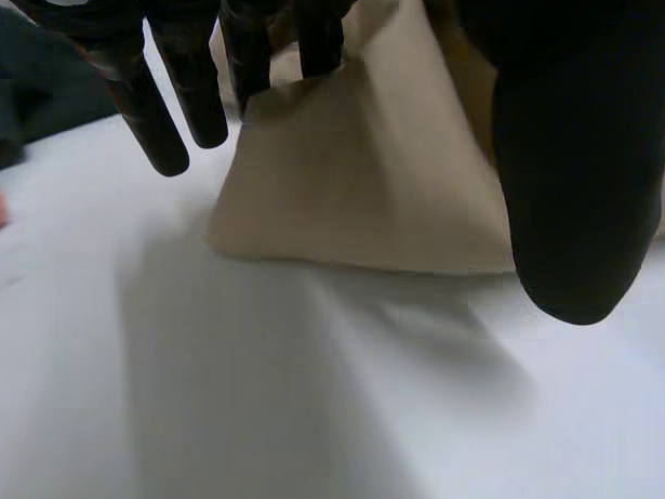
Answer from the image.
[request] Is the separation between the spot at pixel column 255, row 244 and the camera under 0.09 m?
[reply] No
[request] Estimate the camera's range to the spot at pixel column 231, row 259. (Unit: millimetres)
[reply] ~186 mm
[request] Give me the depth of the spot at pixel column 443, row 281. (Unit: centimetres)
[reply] ~17 cm
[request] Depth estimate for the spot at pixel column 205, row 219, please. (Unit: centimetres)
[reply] ~20 cm
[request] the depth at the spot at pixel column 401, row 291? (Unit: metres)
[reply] ~0.17 m
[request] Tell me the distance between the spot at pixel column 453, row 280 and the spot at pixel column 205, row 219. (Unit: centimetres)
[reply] ~12 cm
